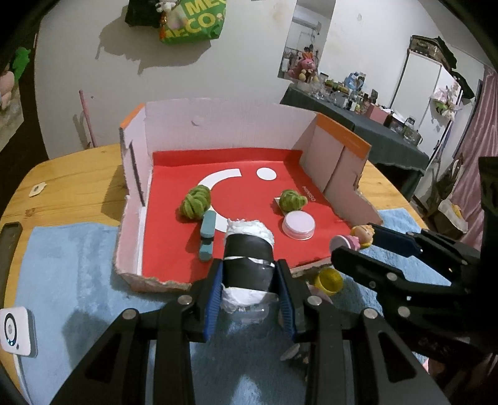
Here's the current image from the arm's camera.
the blue towel at (246,366) depth (from camera) = 12.1 centimetres
camera proximity the fuzzy green ball at (196,203) vs the cardboard box at (334,155) = the fuzzy green ball
3D dist the blue towel at (246,366) to the fuzzy green ball at (196,203) = 16.6 centimetres
